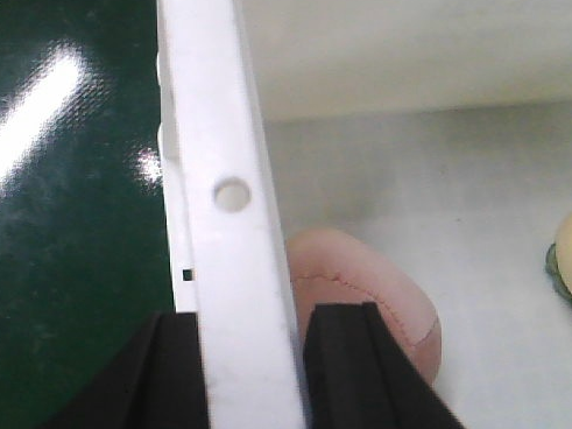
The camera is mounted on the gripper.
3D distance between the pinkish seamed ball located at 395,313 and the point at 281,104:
15.0 cm
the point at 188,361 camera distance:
9.3 cm
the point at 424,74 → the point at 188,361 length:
28.2 cm
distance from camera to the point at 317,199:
34.6 cm
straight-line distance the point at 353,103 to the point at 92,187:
16.6 cm
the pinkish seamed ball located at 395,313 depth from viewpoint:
24.7 cm
